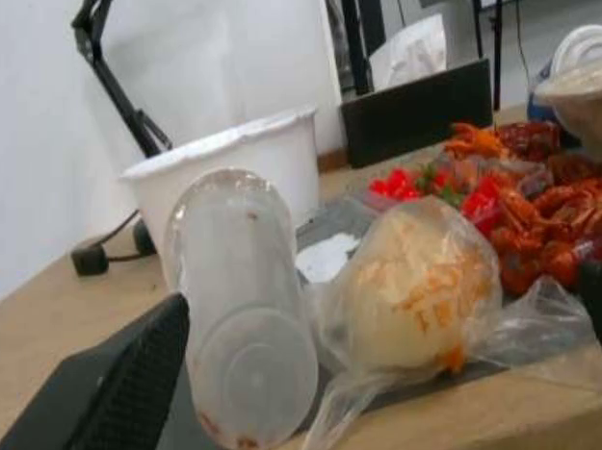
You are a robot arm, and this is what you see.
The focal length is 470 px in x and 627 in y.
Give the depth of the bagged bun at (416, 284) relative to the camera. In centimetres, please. 20 cm
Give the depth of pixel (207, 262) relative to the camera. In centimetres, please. 24 cm
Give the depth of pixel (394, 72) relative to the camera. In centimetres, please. 73 cm
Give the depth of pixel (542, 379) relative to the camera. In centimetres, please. 20 cm
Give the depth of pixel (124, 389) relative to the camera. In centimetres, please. 9 cm
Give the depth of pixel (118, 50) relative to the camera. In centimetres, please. 80 cm
